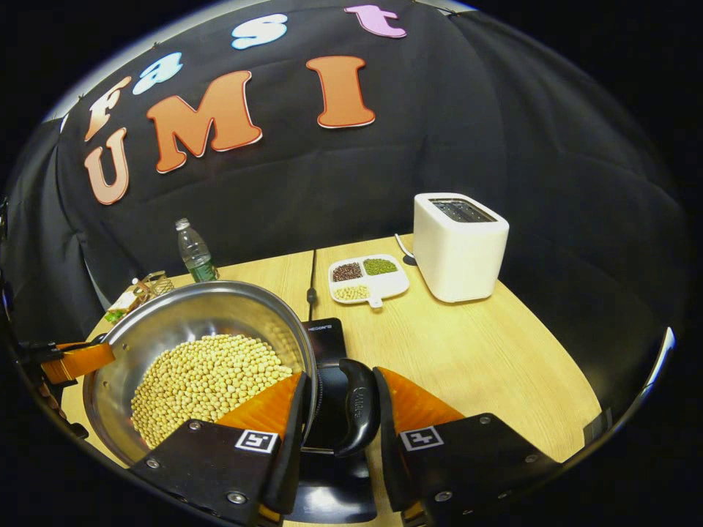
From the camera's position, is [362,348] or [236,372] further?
[362,348]

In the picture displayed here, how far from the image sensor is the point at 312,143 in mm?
557

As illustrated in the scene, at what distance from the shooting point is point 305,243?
28.32 inches

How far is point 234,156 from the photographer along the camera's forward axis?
1.751 feet

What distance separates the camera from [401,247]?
578mm

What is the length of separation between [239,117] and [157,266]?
0.66 meters

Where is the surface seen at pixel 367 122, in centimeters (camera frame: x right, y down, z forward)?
(5.1, -44.3, 54.1)

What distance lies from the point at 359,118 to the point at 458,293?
1.827 ft

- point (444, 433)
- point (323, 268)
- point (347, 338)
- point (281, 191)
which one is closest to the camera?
point (444, 433)

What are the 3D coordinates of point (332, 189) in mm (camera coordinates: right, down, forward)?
(-51, -241, 638)

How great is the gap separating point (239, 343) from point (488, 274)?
1.186ft

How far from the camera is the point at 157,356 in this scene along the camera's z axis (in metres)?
0.19

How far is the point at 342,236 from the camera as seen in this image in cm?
72.5

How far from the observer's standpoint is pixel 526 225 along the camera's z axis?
0.60m

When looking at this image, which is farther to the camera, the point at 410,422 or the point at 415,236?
the point at 415,236

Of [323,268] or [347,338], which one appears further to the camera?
[323,268]

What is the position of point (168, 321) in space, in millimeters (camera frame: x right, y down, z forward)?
(-224, 81, 215)

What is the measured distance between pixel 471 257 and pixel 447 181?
47.0 centimetres

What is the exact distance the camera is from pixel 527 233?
0.60m

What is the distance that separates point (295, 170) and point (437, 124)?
1.487 ft

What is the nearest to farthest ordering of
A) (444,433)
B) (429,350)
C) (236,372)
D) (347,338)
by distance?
(444,433), (236,372), (429,350), (347,338)

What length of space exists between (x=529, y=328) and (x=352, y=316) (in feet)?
1.01

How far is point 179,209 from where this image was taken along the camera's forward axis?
0.58m
